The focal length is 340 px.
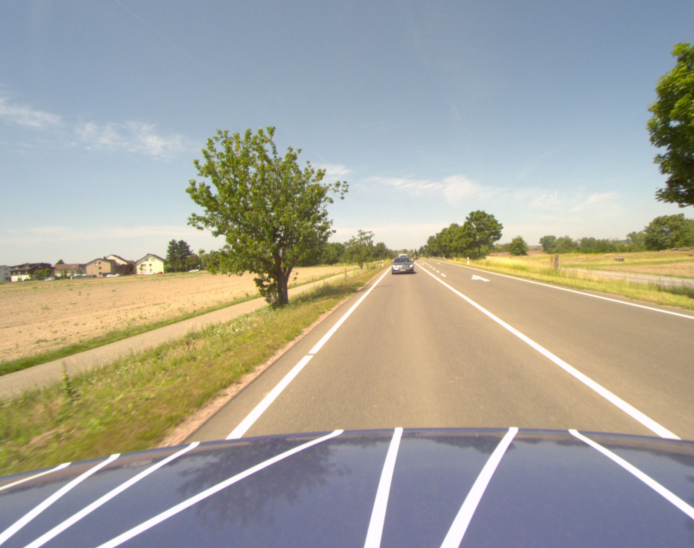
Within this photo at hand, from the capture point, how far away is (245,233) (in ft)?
46.0

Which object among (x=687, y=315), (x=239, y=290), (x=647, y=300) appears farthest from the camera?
(x=239, y=290)

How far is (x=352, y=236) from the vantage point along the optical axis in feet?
154

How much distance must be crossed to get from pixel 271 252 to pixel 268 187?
12.8 ft

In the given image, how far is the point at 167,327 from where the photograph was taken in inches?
685

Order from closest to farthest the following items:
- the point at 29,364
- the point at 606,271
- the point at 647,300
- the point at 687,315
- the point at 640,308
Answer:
the point at 687,315 < the point at 640,308 < the point at 647,300 < the point at 29,364 < the point at 606,271

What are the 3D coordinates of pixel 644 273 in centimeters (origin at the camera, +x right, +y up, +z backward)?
(2260, -3, -2256)

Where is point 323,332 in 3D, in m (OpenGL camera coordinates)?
(-0.45, -1.30, -7.89)

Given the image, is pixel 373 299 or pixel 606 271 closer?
pixel 373 299

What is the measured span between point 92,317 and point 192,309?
527 cm

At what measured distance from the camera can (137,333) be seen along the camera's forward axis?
52.2 feet

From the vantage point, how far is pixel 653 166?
8249 millimetres

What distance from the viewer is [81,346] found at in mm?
13878

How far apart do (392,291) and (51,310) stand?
26.4 m

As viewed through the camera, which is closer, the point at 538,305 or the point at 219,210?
the point at 538,305

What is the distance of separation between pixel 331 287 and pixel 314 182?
6.75 meters

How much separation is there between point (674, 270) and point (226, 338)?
1285 inches

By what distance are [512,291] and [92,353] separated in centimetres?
1554

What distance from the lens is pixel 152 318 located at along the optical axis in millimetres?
21077

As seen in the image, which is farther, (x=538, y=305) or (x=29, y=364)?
(x=29, y=364)

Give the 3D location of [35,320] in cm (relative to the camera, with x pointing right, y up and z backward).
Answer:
(-1777, -264, -2317)

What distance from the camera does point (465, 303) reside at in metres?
10.8

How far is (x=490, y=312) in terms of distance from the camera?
8.88 m
